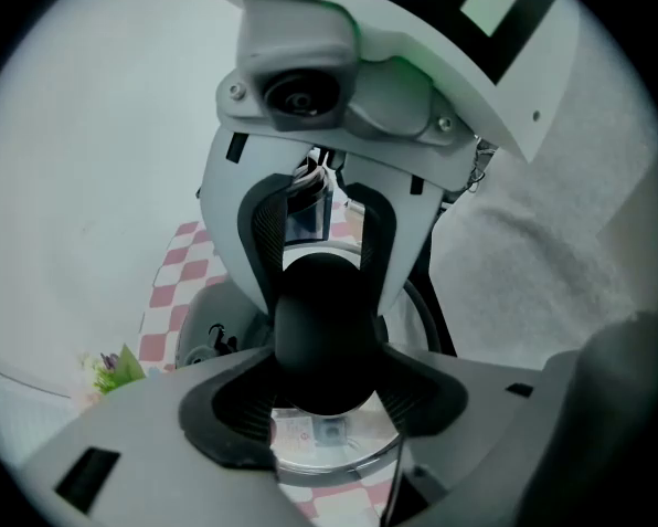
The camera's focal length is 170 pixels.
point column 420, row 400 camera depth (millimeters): 48
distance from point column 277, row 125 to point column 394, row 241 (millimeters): 84
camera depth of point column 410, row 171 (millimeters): 70
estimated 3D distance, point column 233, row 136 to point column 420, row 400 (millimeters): 139
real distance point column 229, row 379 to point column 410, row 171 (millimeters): 113
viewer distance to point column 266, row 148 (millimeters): 65
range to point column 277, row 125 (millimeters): 55
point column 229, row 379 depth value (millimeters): 43
